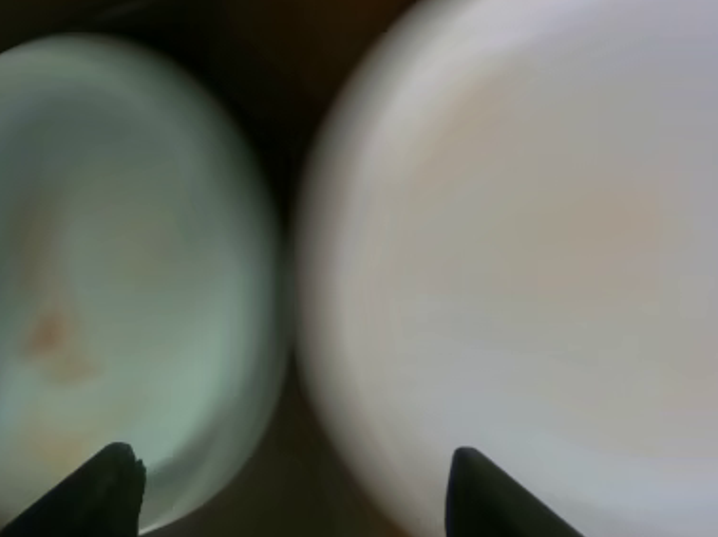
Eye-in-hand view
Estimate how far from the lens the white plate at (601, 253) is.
It's about 17.3 centimetres away.

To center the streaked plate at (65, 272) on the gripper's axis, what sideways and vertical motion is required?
Move the gripper 9.2 centimetres to the left and 4.1 centimetres down.

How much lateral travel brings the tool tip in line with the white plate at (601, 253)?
8.8 centimetres to the right, roughly.

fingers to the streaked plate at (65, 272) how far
That's about 18.1 centimetres.

